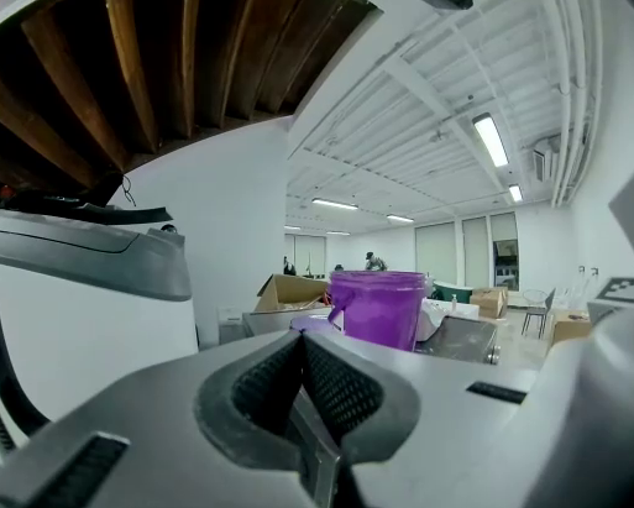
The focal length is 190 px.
**Question:** Give me the range from the camera to pixel (415, 116). I need it in feet.
**Answer:** 5.6

**Question:** Would you say pixel (279, 114) lies more than 8 feet from where the camera is? True or false?
**Answer:** False.

**Question:** How far into the scene is pixel (239, 225), counting from the camera (feet)?
**Answer:** 4.8

**Question:** From this vantage point, how far off is pixel (235, 165) (feet)?
**Answer:** 4.5

**Question:** Tell me which of pixel (277, 215) and pixel (428, 354) sits nearer to the lens.
**Answer:** pixel (428, 354)

**Question:** Q: distance between pixel (279, 114) and pixel (239, 225) (feet)?
**Answer:** 3.8

